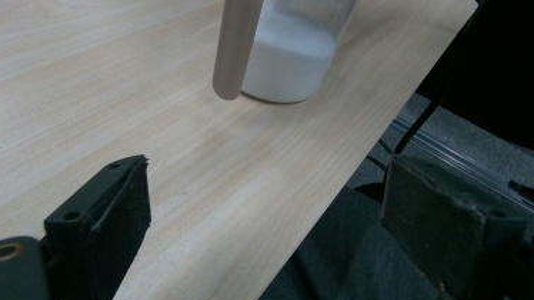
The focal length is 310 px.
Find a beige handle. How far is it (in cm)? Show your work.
Pixel: (243, 12)
Endpoints: (220, 30), (253, 39)
Apparent size = √((253 - 220)² + (39 - 30)²) = 34 px
Actual size ≈ 1.6 cm
Depth = focal length · actual size / apparent size = 310 · 1.6 / 34 = 14.6 cm
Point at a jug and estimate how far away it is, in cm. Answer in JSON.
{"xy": [286, 16], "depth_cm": 16.4}
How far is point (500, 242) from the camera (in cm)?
6.2
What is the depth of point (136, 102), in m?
0.19
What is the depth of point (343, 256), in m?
0.27
